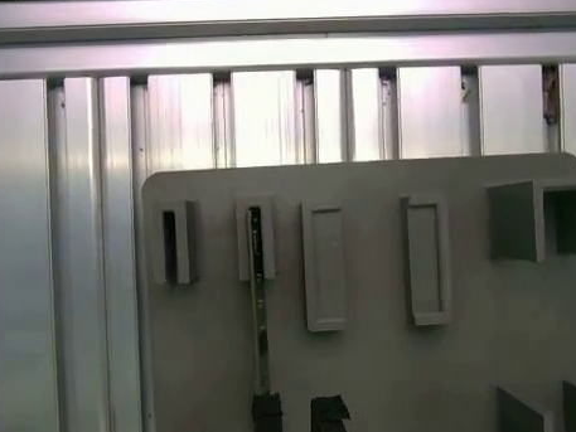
### what is distance of the open-sided grey box at pixel (513, 219) to the camera
Give it in m. Digits only.
0.213

### Need depth of the ribbed aluminium table at pixel (3, 295) from the camera. Give it in m. Digits only.
0.232

### Tell me the distance from the viewpoint to the flat grey plastic fixture plate at pixel (368, 383). Give it in m. Digits only.
0.232

